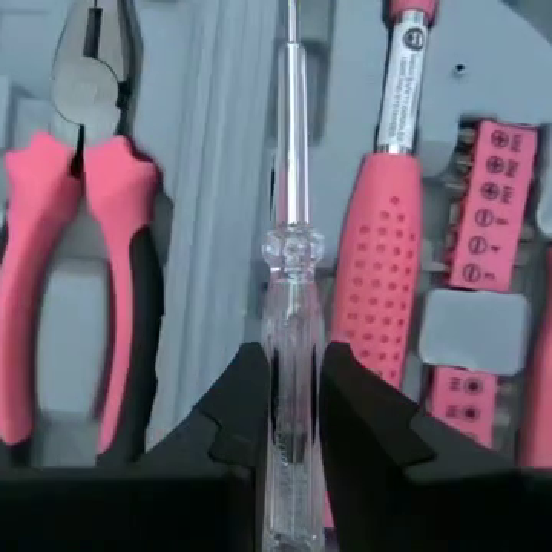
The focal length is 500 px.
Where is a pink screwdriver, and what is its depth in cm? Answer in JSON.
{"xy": [384, 223], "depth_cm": 13.7}
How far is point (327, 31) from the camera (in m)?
0.145
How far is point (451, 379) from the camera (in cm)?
14.2
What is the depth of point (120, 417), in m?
0.141
